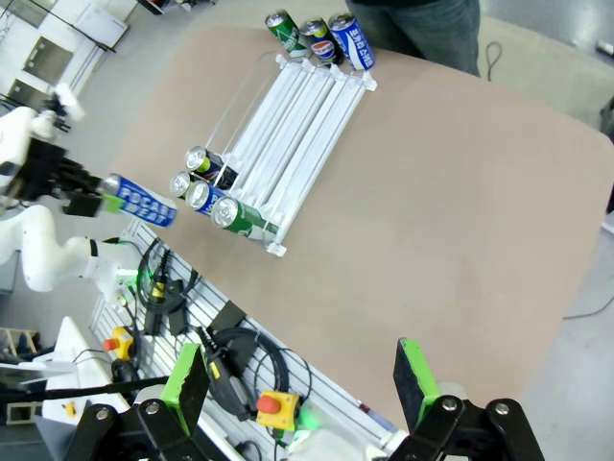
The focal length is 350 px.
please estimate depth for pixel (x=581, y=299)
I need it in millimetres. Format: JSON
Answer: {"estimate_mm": 1066}
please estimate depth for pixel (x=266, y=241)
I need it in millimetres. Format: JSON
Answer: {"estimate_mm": 616}
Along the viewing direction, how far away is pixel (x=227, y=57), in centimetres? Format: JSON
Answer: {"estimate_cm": 82.8}
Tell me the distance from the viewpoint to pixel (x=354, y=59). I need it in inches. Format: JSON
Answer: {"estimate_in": 23.6}
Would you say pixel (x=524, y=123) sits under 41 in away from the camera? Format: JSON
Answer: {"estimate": true}
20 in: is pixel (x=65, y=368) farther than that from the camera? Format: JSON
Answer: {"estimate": true}
